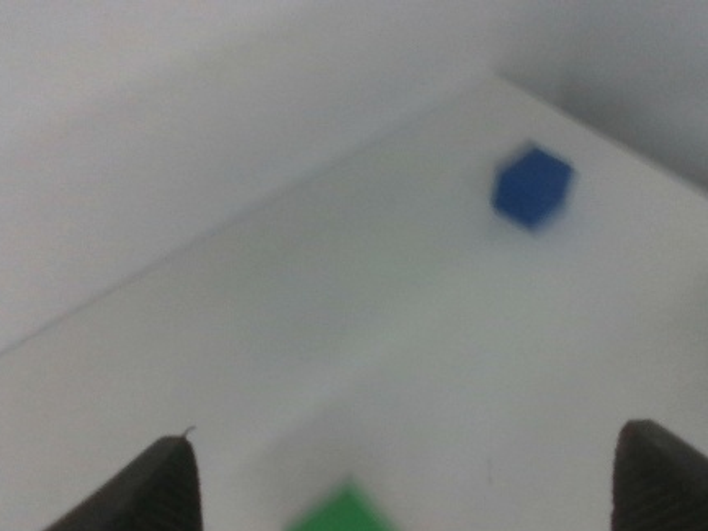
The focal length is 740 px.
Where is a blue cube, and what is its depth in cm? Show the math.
Pixel: (535, 178)
Endpoints: (512, 220), (548, 156)
Size in pixels = √((548 - 512)² + (220 - 156)²) = 73 px
Actual size ≈ 6.5 cm
Depth = focal length · actual size / size in pixels = 740 · 6.5 / 73 = 65.9 cm
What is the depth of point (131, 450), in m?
0.561
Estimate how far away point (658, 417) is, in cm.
56.3
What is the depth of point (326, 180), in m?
0.755
